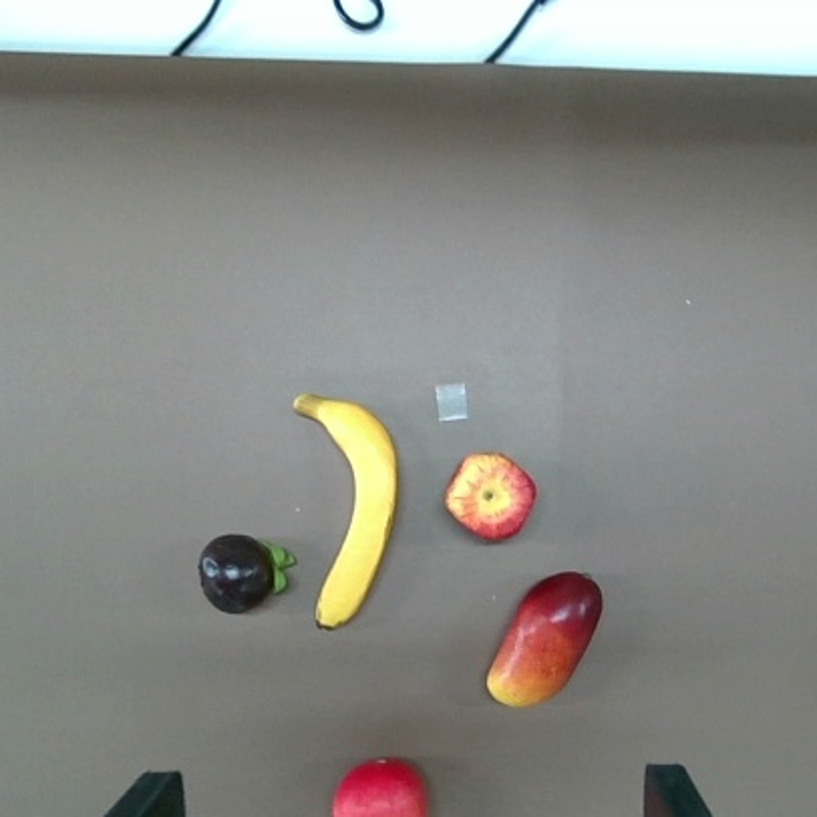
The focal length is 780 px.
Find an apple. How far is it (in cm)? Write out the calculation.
Location: (492, 494)
Edge pixels: (469, 531), (512, 460)
Size in the image = sqrt((512 - 469)^2 + (531 - 460)^2) = 83 px
Real size: about 6.3 cm
Depth = focal length * real size / size in the image = 780 * 6.3 / 83 = 59.2 cm
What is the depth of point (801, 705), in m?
0.669
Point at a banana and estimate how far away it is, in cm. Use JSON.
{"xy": [363, 437], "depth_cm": 62.4}
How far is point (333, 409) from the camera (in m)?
0.632
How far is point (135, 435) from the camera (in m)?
0.648
